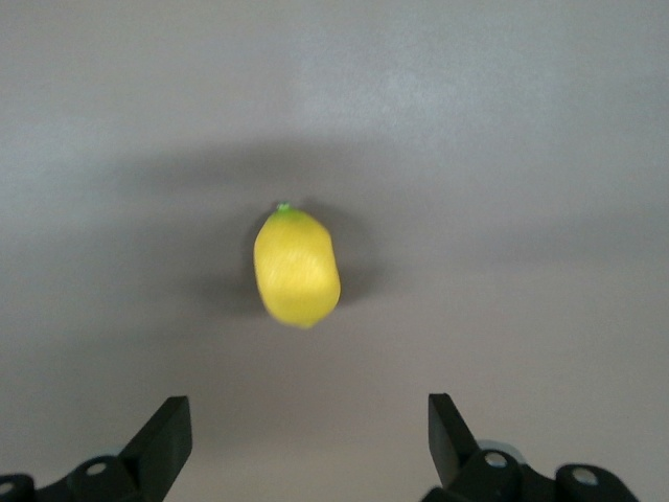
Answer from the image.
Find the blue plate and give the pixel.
I'd need a view that shows the blue plate, and this one doesn't.
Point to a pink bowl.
This image doesn't seem to have a pink bowl in it.
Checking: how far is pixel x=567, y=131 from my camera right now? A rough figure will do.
Pixel x=567, y=131 lies at roughly 31 centimeters from the camera.
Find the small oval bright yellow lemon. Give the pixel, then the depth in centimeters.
x=297, y=267, 29 centimeters
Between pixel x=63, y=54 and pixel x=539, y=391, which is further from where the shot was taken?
As for pixel x=539, y=391 and pixel x=63, y=54, the farther away is pixel x=539, y=391.
